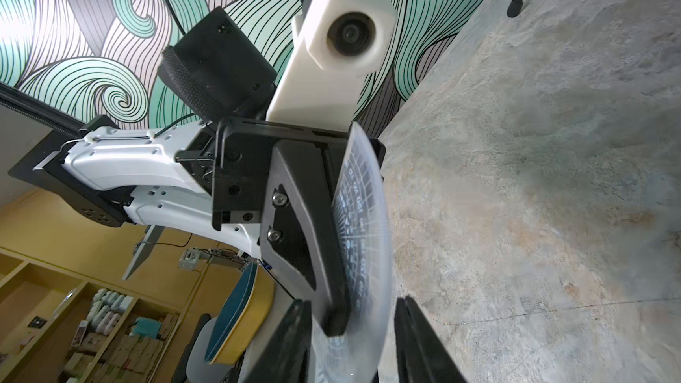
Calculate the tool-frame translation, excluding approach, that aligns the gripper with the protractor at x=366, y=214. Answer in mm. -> Move 6 mm to the right and 34 mm up.
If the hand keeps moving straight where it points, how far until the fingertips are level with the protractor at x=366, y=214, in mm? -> 9 mm along the approach axis.
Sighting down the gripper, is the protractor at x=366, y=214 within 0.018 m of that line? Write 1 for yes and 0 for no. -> 0
